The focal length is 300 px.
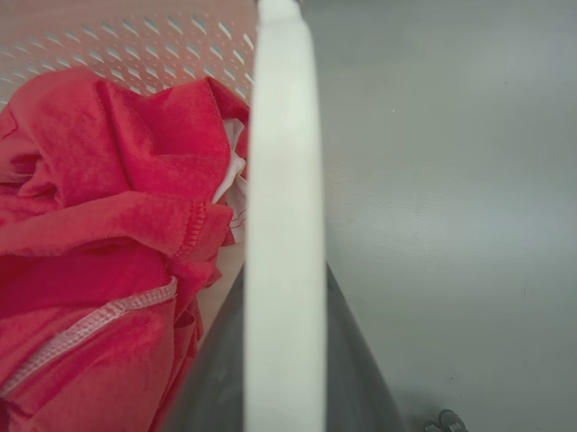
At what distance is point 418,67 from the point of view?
1.087 feet

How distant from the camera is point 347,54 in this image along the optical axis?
0.346 m

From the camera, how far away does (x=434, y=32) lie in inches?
13.16

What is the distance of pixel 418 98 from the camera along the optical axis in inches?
12.92

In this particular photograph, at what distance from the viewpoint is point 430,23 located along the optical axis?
33.7 centimetres

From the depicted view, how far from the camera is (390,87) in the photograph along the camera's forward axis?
33.4 cm

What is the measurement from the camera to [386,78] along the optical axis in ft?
1.104
